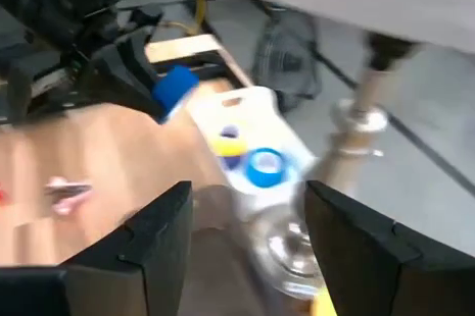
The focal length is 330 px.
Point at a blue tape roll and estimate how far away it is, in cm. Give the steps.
Pixel: (267, 161)
Endpoints: (245, 167), (285, 167)
Apparent size = 285 - 245 = 40 px
Real size ~ 5.7 cm
Depth = focal length * real size / apparent size = 330 * 5.7 / 40 = 47.0 cm
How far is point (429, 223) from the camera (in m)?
1.497
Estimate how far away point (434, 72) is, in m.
2.428
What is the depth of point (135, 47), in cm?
31.4
